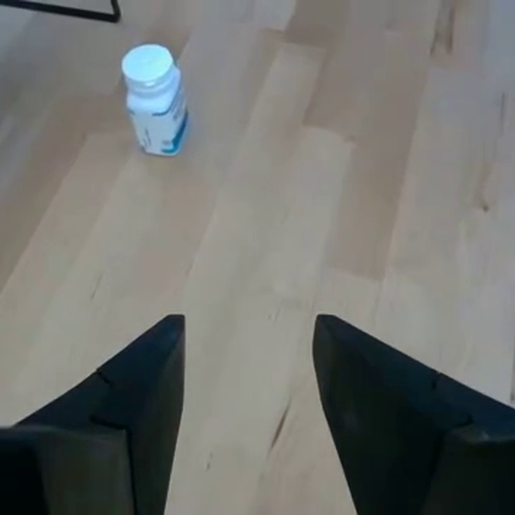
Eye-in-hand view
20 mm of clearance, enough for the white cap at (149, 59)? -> No
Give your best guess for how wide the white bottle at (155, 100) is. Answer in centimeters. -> 4.8
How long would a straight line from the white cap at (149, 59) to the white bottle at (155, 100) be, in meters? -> 0.031
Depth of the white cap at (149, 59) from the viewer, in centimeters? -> 35.2
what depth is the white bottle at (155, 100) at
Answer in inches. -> 14.2
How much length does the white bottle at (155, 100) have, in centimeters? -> 9.0
